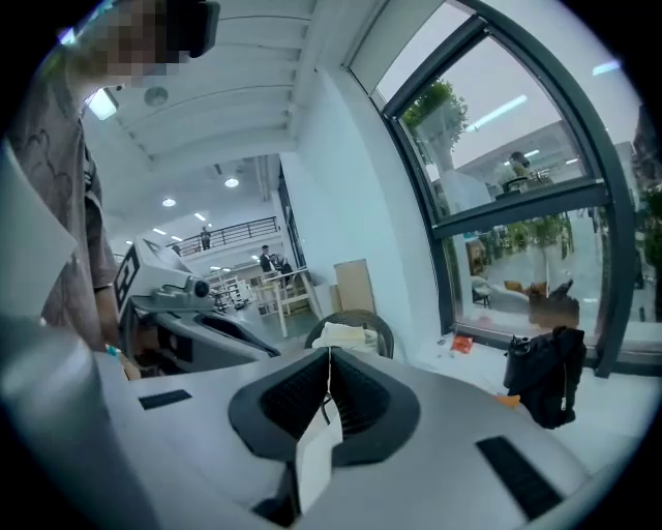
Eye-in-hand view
**Question:** distance point (443, 255) and point (345, 307)
[meters] Format: JSON
**Answer:** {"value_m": 1.09}

**Question:** What's the depth to point (443, 255) (meters)? Format: JSON
**Answer:** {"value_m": 0.83}

**Question:** What's the depth of point (242, 230) in this frame (meters)? Format: JSON
**Answer:** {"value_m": 5.75}

**Question:** From this vantage point, how far off is point (345, 307) (meters)? Format: JSON
**Answer:** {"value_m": 1.64}

**Question:** Between point (296, 146) and point (317, 172), what's the distance (meters)? Format: JSON
**Answer:** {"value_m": 0.86}

